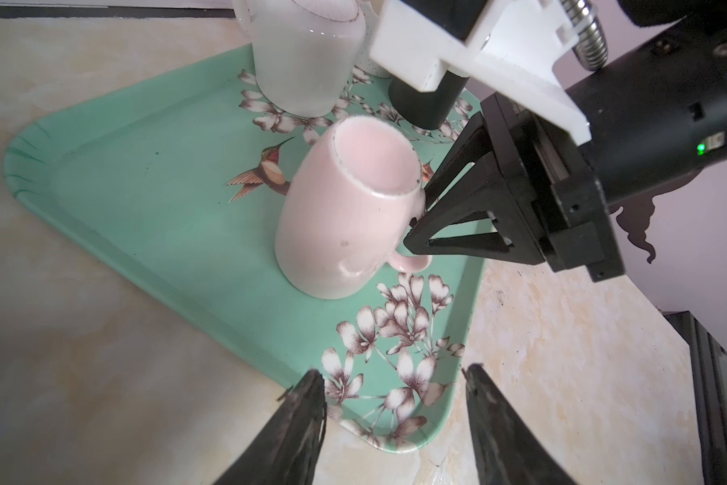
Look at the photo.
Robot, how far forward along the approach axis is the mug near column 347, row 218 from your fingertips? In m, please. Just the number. 0.06
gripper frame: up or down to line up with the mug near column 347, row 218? up
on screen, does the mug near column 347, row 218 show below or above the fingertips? above
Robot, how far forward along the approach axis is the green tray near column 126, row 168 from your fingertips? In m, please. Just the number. 0.12
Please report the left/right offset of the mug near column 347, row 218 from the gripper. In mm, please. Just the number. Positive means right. -20
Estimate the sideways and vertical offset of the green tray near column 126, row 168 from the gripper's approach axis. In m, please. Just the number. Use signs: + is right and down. (-0.18, -0.04)
